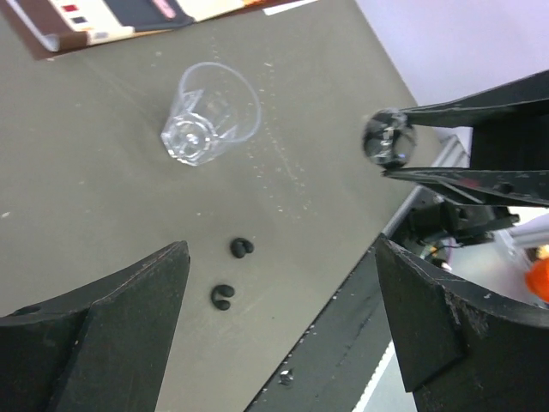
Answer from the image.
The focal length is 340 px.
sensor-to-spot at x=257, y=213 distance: 41.7cm
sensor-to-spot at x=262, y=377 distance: 36.6cm
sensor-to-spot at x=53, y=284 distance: 28.2cm
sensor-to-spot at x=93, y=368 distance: 7.7cm
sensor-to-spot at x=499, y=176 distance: 21.7cm
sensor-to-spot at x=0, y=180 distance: 28.0cm
